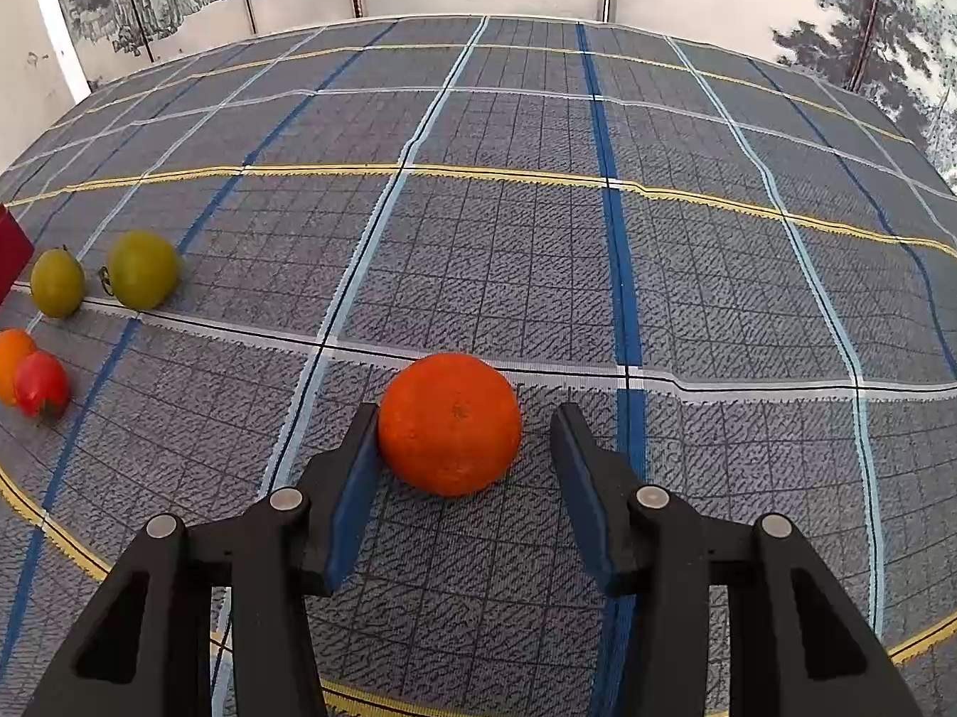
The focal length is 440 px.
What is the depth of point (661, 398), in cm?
12.9
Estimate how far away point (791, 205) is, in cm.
19.4
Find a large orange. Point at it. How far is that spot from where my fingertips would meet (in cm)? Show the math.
Where the fingertips would meet: pixel (472, 424), depth ≈ 12.9 cm
Large orange: pixel (450, 411), depth ≈ 10.0 cm
Ahead = object depth - fingertip depth = 10.0 - 12.9 = -2.9 cm
Right of the fingertips ≈ -0.5 cm
Down from the fingertips ≈ -1.1 cm
Straight-line distance = √(ahead² + right² + down²) = √((-2.9)² + (-0.5)² + (-1.1)²) = 3.1 cm
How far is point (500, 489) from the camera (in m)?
0.12
